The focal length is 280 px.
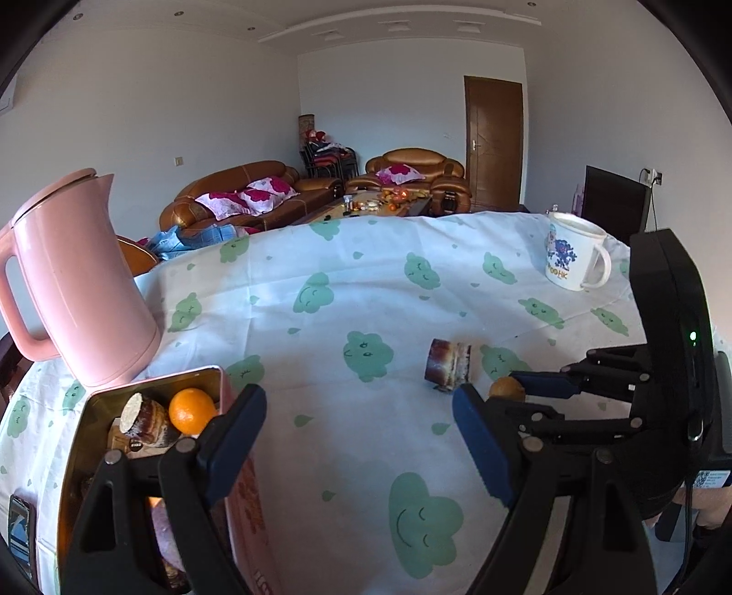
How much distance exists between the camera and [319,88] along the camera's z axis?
3.341 m

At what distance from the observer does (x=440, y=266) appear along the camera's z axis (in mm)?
378

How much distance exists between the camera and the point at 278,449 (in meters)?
0.176

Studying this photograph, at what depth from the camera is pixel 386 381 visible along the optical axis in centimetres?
22.4

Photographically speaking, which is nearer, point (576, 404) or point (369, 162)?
point (576, 404)

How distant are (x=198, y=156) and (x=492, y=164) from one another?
3843 millimetres

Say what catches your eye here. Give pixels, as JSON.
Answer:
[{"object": "phone", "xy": [21, 536]}]

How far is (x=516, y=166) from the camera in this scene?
3.250 metres

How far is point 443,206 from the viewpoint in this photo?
9.623 feet

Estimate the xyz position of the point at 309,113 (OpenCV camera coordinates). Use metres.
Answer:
(-0.777, -3.208, 3.626)

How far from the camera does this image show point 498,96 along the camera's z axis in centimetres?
272.3

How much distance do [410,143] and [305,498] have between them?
4.339 metres

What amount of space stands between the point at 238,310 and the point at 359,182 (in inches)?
128.58

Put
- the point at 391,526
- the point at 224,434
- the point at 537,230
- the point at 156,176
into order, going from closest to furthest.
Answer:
the point at 224,434, the point at 391,526, the point at 537,230, the point at 156,176

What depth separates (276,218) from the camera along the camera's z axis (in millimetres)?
2230

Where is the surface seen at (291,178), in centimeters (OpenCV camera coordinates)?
(-87.1, -174.5, 326.8)

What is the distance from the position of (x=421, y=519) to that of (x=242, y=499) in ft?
0.336

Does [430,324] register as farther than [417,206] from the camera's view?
No
